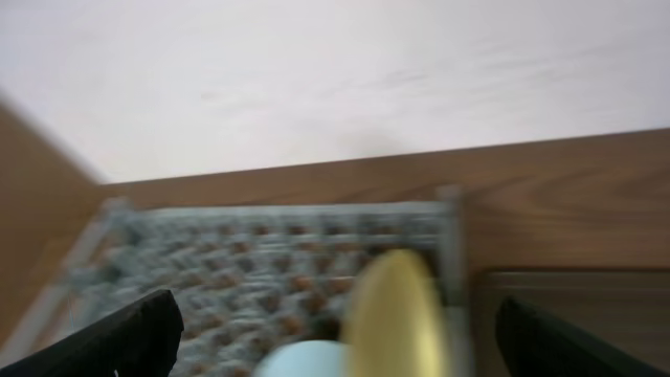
sideways offset the blue bowl located at (298,360) vs gripper
Use a full sentence.
Answer:
The side-to-side move that centers the gripper on the blue bowl located at (298,360) is 3.2 cm to the left.
Distance from the jaw tips to the blue bowl located at (298,360) along the approach axis? Use a full sentence.
Answer:
Counting only the direction the gripper points, the blue bowl located at (298,360) is ahead of the jaw tips by 12.3 cm.
which way in the cam pic up or down so the jaws face the blue bowl located at (298,360)
Use a full sentence.
Answer:
From the wrist cam's viewpoint, getting the tool on the blue bowl located at (298,360) means going down.
